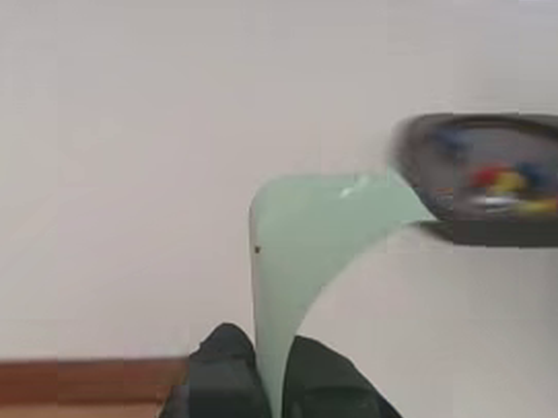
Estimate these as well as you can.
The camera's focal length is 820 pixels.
What's the camera depth reading for the surface at column 324, row 239?
A) 12.7 cm
B) 25.0 cm
C) 17.8 cm
D) 9.0 cm
D
I want to know how far the surface at column 470, row 184 is from the surface at column 499, row 217.
A) 2.0 cm
B) 0.5 cm
C) 4.3 cm
D) 1.0 cm
A
What distance is the surface at column 342, row 235 from the camera at?
A) 9.1 cm
B) 5.0 cm
A
Tell me how far into the scene the surface at column 367, row 155 sits, measured from the camera.
A) 156.7 cm
B) 77.5 cm
C) 38.4 cm
D) 19.0 cm
C
